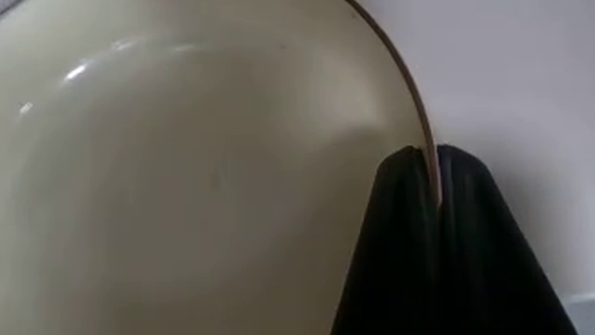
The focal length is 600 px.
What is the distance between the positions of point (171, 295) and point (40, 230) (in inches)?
1.73

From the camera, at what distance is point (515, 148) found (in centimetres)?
15.8

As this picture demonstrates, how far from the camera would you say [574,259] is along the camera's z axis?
0.15 m

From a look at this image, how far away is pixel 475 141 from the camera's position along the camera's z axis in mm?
162

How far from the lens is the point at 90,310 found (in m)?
0.18

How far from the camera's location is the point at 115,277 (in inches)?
7.00

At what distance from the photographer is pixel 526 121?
0.16 m

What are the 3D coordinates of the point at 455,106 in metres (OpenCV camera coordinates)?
(0.045, -0.018, 0.166)

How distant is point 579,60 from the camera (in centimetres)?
15.8

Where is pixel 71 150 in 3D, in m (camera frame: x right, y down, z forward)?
(-0.066, -0.005, 0.189)

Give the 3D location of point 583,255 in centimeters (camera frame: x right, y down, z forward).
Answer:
(7.5, 2.3, 14.6)

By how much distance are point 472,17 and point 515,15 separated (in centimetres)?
1.3

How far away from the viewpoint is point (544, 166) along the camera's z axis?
0.507 feet

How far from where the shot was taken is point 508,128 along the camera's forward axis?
0.524ft
